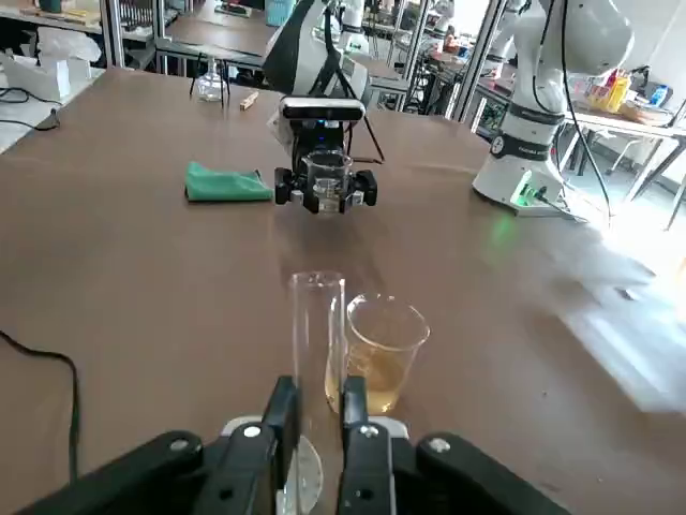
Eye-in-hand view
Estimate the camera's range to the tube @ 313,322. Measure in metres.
0.144

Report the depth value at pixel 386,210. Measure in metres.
0.802

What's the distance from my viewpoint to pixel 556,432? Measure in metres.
0.437

